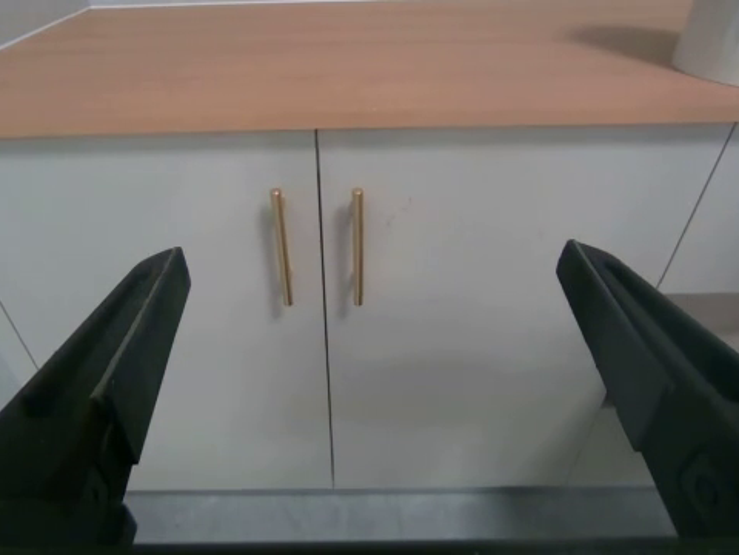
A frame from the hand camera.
Measure how much further back point (x=571, y=395) is relative to point (x=54, y=258). In inches, please.
=> 7.6in more distance.
Measure how much further back point (x=367, y=339) is relative to point (x=248, y=90). In inches, please.
=> 5.6in more distance.
Measure how much further back point (x=411, y=410) is relative to point (x=142, y=238). In inches, please.
=> 8.2in more distance.
